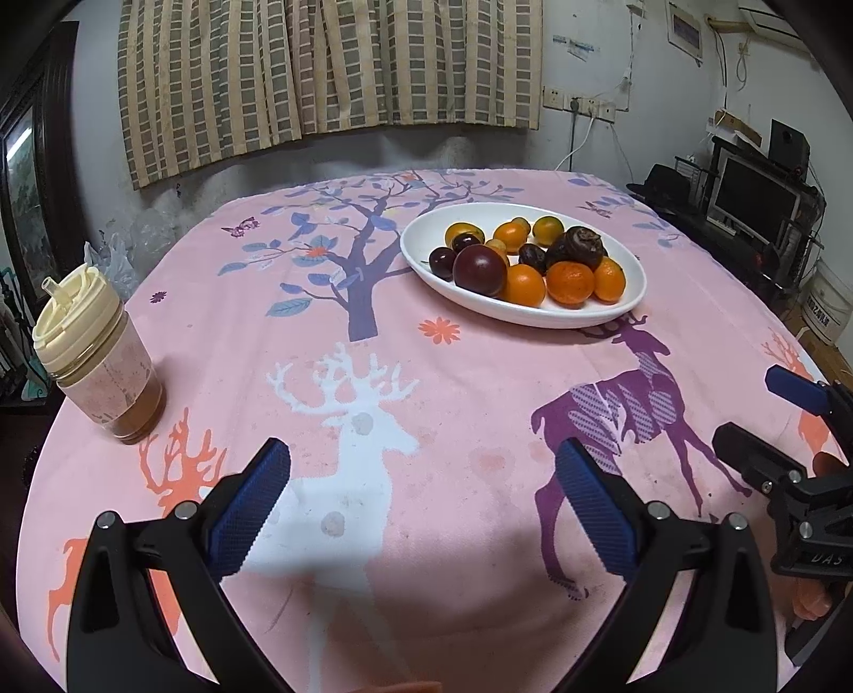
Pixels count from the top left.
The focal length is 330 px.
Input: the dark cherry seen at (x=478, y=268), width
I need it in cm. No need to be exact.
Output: 4 cm
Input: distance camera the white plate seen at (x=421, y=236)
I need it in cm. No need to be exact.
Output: 33 cm
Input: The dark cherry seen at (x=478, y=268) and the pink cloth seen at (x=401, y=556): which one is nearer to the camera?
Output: the pink cloth
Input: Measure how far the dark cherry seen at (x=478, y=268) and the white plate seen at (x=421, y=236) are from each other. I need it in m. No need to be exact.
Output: 0.13 m
